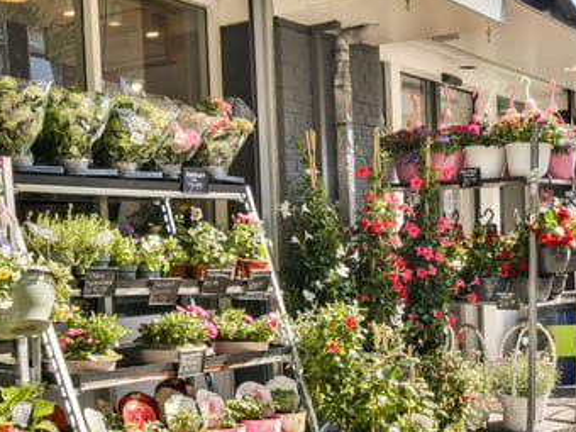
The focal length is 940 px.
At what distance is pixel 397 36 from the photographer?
261 inches

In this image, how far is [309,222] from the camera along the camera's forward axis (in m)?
5.60

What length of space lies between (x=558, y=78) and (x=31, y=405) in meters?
6.99

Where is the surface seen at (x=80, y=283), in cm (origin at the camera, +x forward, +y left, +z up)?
(467, 101, -33)

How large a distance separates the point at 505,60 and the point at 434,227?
9.93 ft

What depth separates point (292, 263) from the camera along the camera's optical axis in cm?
566

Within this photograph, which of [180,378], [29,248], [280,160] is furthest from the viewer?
[280,160]

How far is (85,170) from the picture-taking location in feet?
14.0

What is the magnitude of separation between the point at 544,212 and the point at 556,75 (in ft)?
11.7

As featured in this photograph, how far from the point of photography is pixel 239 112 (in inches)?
204

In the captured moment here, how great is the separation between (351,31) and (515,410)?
8.96 ft

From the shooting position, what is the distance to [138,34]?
5418mm

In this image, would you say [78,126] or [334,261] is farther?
[334,261]

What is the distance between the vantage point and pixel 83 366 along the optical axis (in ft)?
13.1

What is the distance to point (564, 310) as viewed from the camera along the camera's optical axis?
8.10 m

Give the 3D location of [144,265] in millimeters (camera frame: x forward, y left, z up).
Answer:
(4418, 663, -229)

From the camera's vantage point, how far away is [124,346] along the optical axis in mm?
4619

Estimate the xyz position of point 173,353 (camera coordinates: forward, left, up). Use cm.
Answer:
(432, 52, -63)

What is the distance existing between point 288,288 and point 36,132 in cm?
206

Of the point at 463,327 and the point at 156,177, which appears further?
the point at 463,327

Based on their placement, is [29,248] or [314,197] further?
[314,197]

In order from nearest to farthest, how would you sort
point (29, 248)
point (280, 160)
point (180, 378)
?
point (29, 248) < point (180, 378) < point (280, 160)

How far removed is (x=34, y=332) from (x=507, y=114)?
3.67 meters
